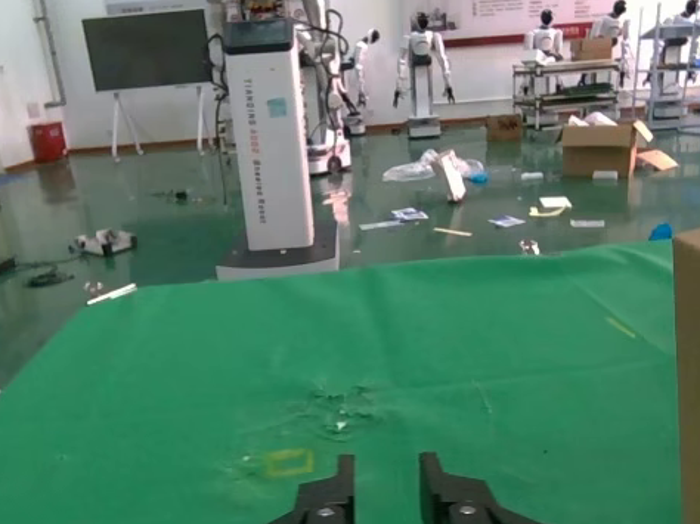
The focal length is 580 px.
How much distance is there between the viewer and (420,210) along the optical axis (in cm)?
391.9

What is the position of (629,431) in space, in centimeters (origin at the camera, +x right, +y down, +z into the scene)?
(23.2, 14.1, 48.0)

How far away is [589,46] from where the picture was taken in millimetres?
5768

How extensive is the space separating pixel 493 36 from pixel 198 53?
3271mm

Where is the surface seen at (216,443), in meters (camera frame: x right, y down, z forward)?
(-0.118, 0.160, 0.511)

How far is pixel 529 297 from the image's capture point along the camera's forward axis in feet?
2.415

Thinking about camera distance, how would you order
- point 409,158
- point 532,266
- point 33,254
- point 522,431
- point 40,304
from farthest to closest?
point 409,158, point 33,254, point 40,304, point 532,266, point 522,431

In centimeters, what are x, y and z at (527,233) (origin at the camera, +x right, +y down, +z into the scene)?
(102.1, -16.1, 332.9)

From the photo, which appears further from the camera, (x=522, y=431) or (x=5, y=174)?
(x=5, y=174)

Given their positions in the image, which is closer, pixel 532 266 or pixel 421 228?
pixel 532 266

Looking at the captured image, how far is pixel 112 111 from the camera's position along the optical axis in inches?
266.00

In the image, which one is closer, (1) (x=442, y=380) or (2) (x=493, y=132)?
(1) (x=442, y=380)

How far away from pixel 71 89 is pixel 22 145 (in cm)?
86.1

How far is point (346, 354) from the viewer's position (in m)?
0.638

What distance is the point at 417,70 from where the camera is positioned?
6187mm

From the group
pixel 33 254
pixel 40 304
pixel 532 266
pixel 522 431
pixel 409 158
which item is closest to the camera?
pixel 522 431

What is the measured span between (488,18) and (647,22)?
1682 millimetres

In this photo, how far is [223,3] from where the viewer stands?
256.4 centimetres

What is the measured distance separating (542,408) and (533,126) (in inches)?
234.24

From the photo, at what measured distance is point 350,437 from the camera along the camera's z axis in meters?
0.501

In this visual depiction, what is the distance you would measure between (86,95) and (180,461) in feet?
23.600

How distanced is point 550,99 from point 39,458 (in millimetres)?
5956

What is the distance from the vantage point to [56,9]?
6.409 meters
